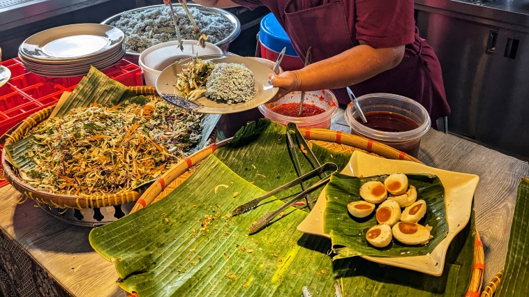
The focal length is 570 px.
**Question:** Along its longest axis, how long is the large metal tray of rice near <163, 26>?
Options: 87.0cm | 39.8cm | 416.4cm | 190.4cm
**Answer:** 39.8cm

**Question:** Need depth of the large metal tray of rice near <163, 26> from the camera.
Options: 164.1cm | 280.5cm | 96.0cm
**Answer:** 164.1cm

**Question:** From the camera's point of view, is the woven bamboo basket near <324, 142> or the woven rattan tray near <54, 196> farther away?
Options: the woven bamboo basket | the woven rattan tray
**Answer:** the woven bamboo basket

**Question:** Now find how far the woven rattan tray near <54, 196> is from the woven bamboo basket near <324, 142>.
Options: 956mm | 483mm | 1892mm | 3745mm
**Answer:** 483mm

